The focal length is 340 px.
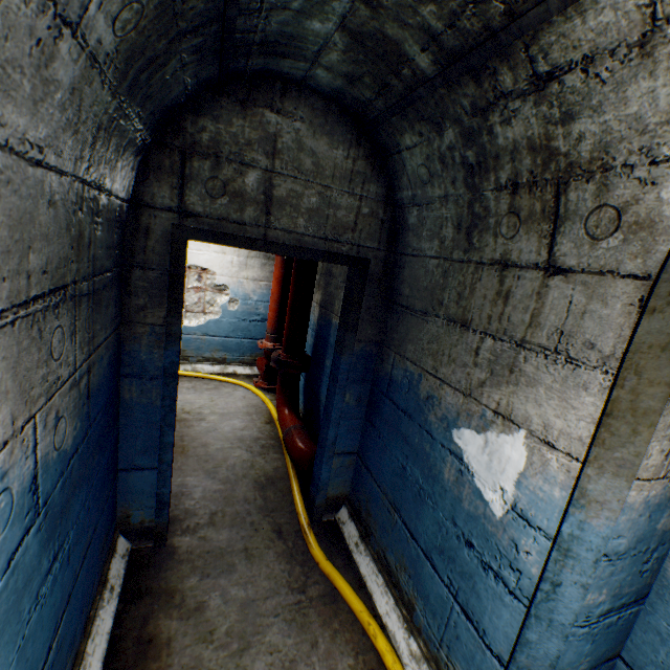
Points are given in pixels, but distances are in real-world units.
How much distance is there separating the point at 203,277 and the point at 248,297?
735mm

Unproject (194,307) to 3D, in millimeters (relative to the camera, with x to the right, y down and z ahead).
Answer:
(-2182, -430, 5191)

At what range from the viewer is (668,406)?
1.10 m

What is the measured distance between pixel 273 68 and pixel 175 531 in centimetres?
308

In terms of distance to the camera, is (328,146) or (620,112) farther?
(328,146)

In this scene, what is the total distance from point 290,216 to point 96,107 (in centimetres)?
115

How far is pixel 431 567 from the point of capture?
1.86 m

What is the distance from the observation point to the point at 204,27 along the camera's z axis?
4.06ft

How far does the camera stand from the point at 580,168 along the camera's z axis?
1.16 m

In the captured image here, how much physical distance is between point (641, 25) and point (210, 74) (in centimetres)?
166

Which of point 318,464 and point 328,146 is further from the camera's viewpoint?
point 318,464

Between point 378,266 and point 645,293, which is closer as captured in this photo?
point 645,293

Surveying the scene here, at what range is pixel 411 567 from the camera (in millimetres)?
2018

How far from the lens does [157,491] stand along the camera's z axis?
2.24 meters

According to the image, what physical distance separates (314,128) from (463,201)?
1002mm

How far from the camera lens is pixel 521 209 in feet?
4.66

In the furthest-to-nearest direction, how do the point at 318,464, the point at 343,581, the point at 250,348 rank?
the point at 250,348 → the point at 318,464 → the point at 343,581

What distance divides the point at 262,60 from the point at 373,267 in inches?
51.3

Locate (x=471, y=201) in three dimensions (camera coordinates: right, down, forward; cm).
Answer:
(68, -66, 166)

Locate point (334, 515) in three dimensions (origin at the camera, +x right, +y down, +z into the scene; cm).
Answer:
(0, 155, 288)

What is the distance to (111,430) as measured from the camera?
1.88 meters

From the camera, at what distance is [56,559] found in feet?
3.92

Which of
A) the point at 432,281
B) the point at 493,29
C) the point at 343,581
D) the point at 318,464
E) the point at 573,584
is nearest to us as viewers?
the point at 493,29
